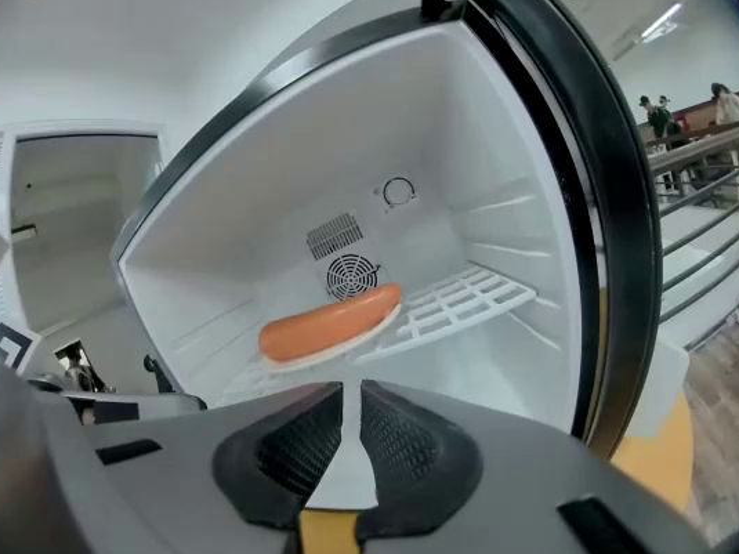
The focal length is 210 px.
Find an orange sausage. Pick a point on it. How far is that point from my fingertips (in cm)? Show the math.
Where the fingertips would meet: pixel (342, 376), depth ≈ 10.7 cm
Orange sausage: pixel (311, 332), depth ≈ 21.3 cm
Forward = object depth - fingertip depth = 21.3 - 10.7 = 10.6 cm
Right of the fingertips ≈ -3.9 cm
Down from the fingertips ≈ 0.4 cm
Straight-line distance = sqrt(forward^2 + right^2 + down^2) = sqrt(10.6^2 + (-3.9)^2 + 0.4^2) = 11.3 cm
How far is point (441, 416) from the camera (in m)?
0.07
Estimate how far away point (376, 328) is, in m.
0.20
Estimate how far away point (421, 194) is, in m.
0.29
